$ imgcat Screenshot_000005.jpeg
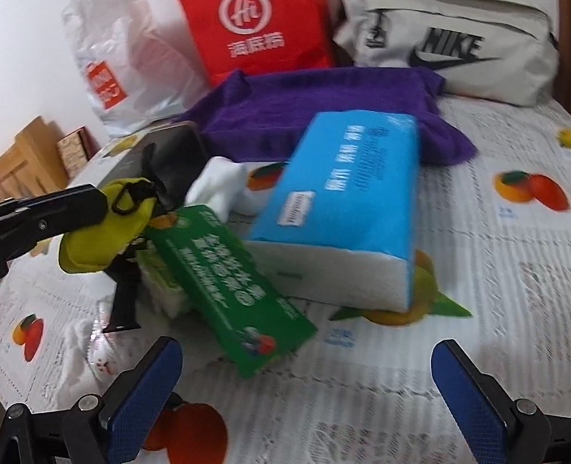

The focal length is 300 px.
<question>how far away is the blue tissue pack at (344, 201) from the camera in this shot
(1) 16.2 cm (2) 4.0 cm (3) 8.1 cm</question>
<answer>(1) 16.2 cm</answer>
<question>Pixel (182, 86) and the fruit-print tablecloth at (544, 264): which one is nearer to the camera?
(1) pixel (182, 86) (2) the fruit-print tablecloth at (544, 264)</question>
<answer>(2) the fruit-print tablecloth at (544, 264)</answer>
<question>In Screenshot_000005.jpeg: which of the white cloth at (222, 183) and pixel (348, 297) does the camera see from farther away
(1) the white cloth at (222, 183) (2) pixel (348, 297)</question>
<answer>(1) the white cloth at (222, 183)</answer>
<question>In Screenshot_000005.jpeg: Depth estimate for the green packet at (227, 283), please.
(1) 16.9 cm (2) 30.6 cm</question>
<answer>(1) 16.9 cm</answer>
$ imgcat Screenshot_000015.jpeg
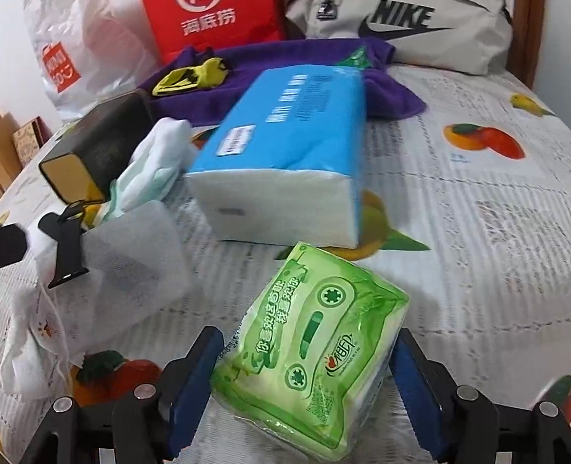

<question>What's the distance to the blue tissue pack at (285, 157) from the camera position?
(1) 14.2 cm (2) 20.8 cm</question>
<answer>(1) 14.2 cm</answer>
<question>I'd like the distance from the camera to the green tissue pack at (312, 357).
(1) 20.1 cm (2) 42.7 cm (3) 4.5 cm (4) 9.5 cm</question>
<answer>(4) 9.5 cm</answer>
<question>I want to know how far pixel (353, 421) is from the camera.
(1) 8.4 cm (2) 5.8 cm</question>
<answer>(1) 8.4 cm</answer>
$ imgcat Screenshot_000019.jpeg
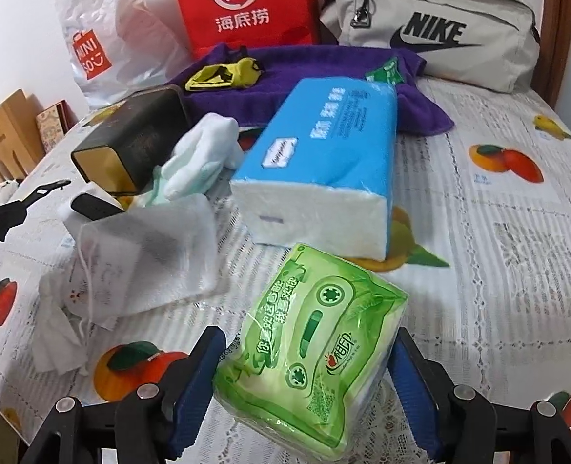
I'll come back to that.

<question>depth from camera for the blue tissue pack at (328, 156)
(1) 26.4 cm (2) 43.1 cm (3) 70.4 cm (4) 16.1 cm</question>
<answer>(4) 16.1 cm</answer>
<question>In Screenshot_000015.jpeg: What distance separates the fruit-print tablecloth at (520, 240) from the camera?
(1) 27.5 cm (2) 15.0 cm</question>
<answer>(2) 15.0 cm</answer>
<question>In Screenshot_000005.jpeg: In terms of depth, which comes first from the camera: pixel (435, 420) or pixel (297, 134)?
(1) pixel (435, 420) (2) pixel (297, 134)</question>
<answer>(1) pixel (435, 420)</answer>
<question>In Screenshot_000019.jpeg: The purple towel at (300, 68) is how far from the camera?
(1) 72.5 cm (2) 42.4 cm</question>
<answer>(2) 42.4 cm</answer>
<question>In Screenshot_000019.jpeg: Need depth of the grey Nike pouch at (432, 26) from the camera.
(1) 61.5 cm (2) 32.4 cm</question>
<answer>(2) 32.4 cm</answer>
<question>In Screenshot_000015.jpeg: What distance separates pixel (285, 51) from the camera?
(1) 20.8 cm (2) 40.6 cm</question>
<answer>(2) 40.6 cm</answer>
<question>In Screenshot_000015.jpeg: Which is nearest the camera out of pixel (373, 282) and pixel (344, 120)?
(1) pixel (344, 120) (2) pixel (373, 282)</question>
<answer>(2) pixel (373, 282)</answer>
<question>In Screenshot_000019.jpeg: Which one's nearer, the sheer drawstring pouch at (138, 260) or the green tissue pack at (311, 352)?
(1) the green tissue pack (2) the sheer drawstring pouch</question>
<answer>(1) the green tissue pack</answer>
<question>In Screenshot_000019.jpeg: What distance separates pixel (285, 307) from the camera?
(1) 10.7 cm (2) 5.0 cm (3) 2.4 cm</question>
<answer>(1) 10.7 cm</answer>
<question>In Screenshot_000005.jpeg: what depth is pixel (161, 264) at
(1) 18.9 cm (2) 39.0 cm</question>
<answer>(1) 18.9 cm</answer>
